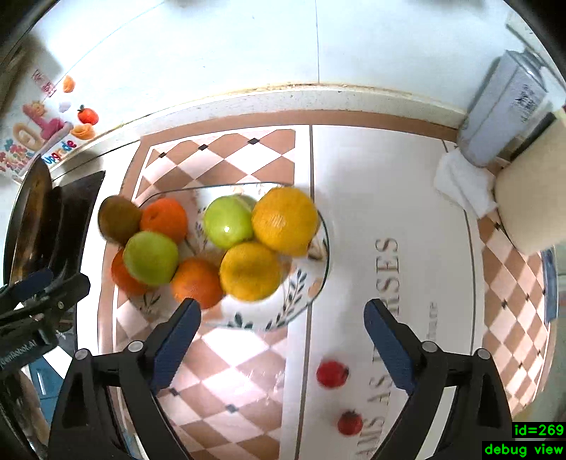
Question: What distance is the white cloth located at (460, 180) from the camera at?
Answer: 22.8 cm.

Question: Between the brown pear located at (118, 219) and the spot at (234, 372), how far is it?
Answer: 21.9 cm.

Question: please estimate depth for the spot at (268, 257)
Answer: 19.1 cm.

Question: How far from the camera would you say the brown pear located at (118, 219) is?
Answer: 19.9 cm.

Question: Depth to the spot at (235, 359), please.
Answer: 21.7 cm.

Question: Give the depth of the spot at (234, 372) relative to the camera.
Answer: 21.3 cm.

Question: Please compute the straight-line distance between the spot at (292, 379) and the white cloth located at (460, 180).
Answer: 34.2 cm.

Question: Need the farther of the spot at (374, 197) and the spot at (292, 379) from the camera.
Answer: The spot at (374, 197).

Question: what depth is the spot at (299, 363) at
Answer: 20.9 cm.

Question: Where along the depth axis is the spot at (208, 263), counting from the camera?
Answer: 20.5 cm.

